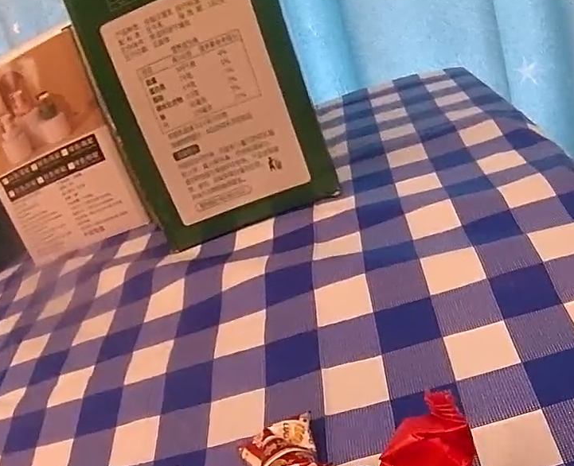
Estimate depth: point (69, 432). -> 0.293 meters.
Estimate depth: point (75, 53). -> 0.440 meters.
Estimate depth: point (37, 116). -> 0.465 meters.
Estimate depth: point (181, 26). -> 0.355 meters.
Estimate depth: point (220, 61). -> 0.366 meters.
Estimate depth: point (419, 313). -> 0.269 meters.
